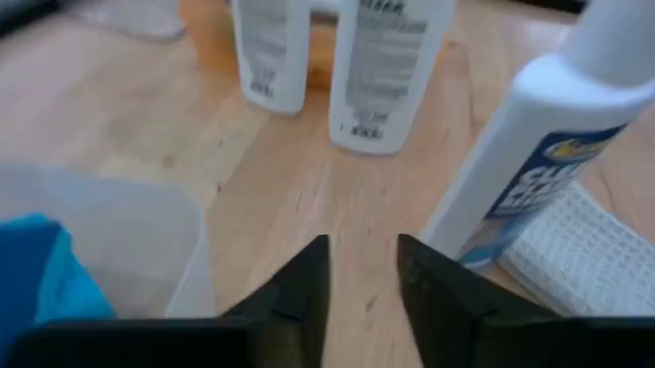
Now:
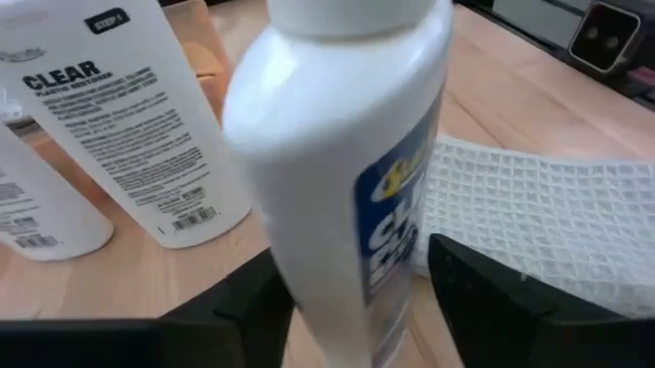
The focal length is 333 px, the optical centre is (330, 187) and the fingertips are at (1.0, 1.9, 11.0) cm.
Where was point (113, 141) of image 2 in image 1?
[369, 56]
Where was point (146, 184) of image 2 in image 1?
[362, 93]
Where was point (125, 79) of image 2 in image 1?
[410, 22]
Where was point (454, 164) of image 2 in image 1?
[573, 209]
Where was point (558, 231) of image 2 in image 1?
[627, 297]
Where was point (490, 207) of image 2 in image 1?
[583, 253]
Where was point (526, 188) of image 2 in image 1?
[621, 258]
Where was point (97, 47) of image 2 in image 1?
out of view
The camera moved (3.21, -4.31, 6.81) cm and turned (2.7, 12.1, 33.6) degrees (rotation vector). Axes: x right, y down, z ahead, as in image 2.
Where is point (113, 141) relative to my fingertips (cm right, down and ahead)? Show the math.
Match in image 1: (369, 56)
Lens distortion: small
Corrected for the turn = (369, 56) rotated by (-2.7, -12.1, -33.6) degrees = (227, 91)
Disparity in x = 227 - 113 = 114 px
Pixels from centre = 227 - 330 = -103 px
Depth = (focal length · move right - pixels from centre · move ahead) / disparity = (333 · 3.21 - (-103) · 6.81) / 114 = (1068.93 - (-701.43)) / 114 = 1770.36 / 114 = 15.5 cm
Right of the camera ≈ -10.3 cm
Down from the camera ≈ -2.2 cm
From the fingertips = (right, down, depth) - fingertips = (-10.3, -2.2, 15.5) - (1.0, 1.9, 11.0) = (-11.3, -4.1, 4.5) cm
Would closing now pinch that exact spot? no
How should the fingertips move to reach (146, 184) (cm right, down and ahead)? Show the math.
Match in image 1: (362, 93)
Lens distortion: small
Corrected for the turn = (362, 93) rotated by (-2.7, -12.1, -33.6) degrees = (242, 126)
Disparity in x = 242 - 146 = 96 px
Pixels from centre = 242 - 330 = -88 px
Depth = (focal length · move right - pixels from centre · move ahead) / disparity = (333 · 3.21 - (-88) · 6.81) / 96 = (1068.93 - (-599.28)) / 96 = 1668.21 / 96 = 17.4 cm
Right of the camera = (x - centre x) · depth / focal length = (146 - 330) · 17.4 / 333 = -9.6 cm
Down from the camera = (y - centre y) · depth / focal length = (184 - 187) · 17.4 / 333 = -0.2 cm
From the fingertips = (right, down, depth) - fingertips = (-9.6, -0.2, 17.4) - (1.0, 1.9, 11.0) = (-10.6, -2.1, 6.4) cm
Would closing now pinch that exact spot? no
